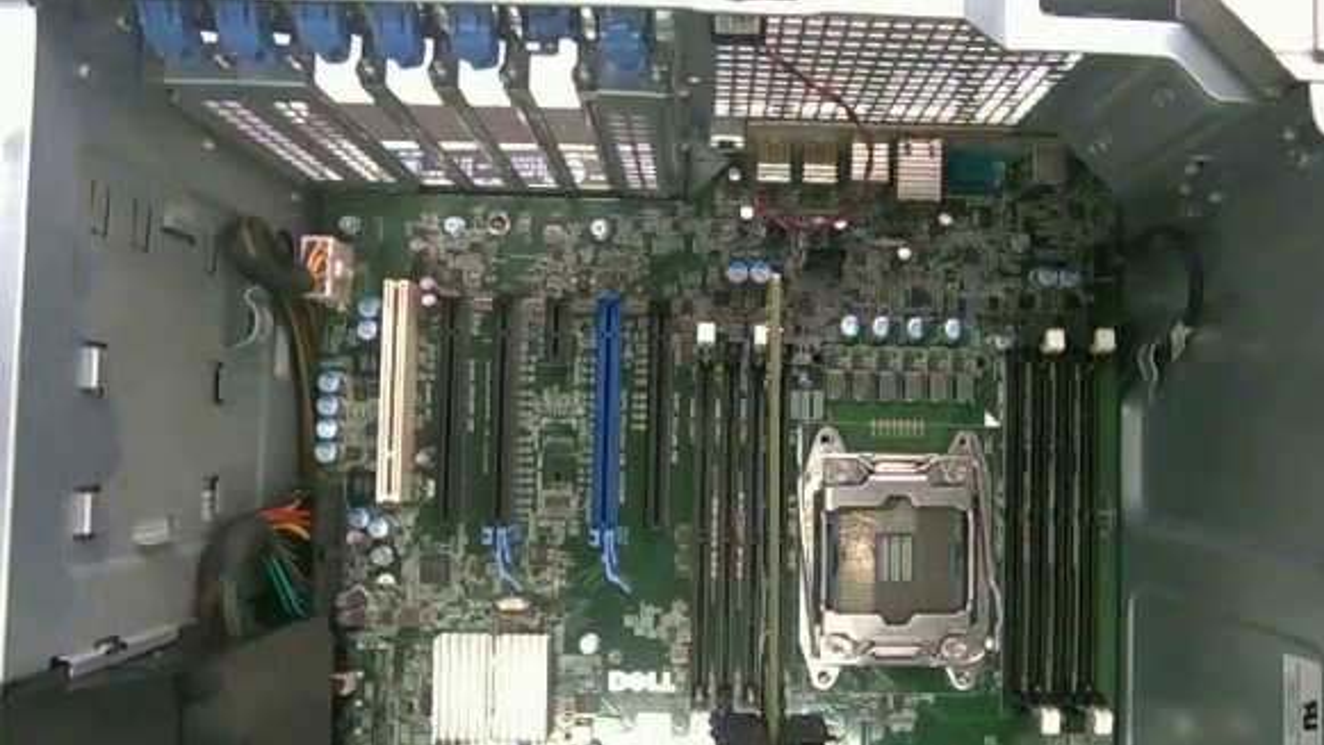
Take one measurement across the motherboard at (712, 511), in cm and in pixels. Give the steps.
Actual size ≈ 30.9 cm
Opposite edges: (342, 531), (1115, 491)
Size in pixels = √((1115 − 342)² + (531 − 491)²) = 774 px
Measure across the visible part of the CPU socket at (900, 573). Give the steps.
Actual size ≈ 8.2 cm
Opposite edges: (900, 454), (900, 664)
Size in pixels = 664 − 454 = 210 px
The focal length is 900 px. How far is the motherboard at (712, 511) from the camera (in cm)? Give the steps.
Depth = focal length × actual size / size in pixels = 900 × 30.9 / 774 = 35.9 cm
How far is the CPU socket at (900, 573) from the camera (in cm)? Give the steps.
Depth = focal length × actual size / size in pixels = 900 × 8.2 / 210 = 35.1 cm
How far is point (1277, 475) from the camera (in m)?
0.27
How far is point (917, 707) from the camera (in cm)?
35.8
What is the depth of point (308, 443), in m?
0.35
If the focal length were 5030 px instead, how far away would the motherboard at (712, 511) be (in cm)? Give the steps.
Depth = focal length × actual size / size in pixels = 5030 × 30.9 / 774 = 200.8 cm
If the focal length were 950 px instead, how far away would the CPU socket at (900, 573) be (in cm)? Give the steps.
Depth = focal length × actual size / size in pixels = 950 × 8.2 / 210 = 37.1 cm
